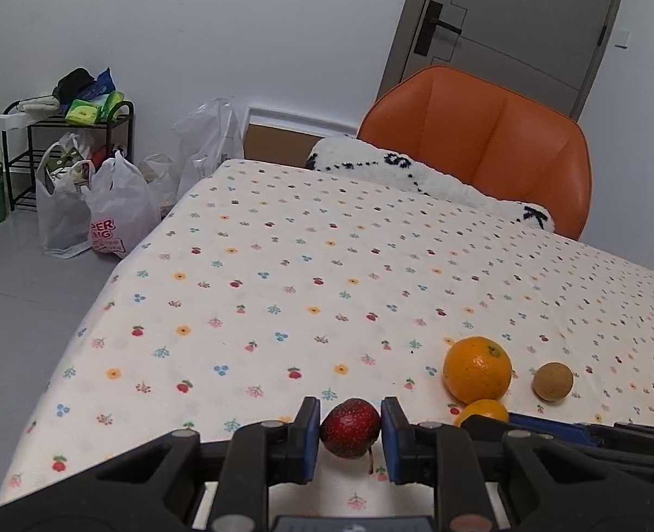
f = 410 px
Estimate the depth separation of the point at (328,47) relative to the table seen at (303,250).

About 112.8 cm.

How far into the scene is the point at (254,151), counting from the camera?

About 157.3 cm.

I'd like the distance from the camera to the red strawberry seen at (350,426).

About 13.8 cm.

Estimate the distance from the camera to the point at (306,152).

About 157.0 cm.

